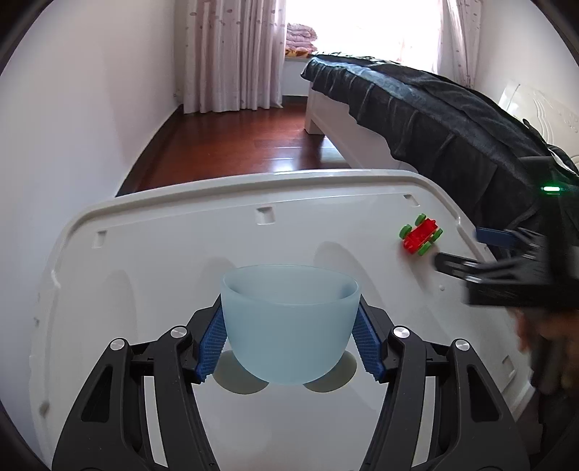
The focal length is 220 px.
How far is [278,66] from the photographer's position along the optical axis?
1.366m

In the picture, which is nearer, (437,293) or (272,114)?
(437,293)

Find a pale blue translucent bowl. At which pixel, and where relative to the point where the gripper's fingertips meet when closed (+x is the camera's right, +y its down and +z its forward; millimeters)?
(290, 322), offset (0, -4, -56)

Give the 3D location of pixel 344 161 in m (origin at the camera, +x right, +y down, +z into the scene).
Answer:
(0.282, -0.394, 1.119)

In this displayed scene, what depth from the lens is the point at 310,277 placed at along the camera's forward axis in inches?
5.03

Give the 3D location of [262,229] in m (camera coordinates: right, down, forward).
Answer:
(-0.032, -0.007, 0.246)

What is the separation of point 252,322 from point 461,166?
0.444 metres

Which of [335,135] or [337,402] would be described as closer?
[337,402]

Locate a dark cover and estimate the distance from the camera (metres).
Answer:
(434, 120), 0.355 metres

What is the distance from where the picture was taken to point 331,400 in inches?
5.33

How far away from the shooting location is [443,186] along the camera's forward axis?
0.371m

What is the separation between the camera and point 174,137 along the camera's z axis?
4.065 ft

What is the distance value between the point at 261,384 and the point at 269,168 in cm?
101.5

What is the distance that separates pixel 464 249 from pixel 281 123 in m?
1.464

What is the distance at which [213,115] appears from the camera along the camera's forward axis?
150.4cm

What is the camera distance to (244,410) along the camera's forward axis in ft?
0.414

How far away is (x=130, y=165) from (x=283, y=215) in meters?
0.930

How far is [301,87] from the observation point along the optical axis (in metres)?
1.648

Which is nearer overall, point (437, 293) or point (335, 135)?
point (437, 293)

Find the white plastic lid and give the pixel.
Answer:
(163,246)
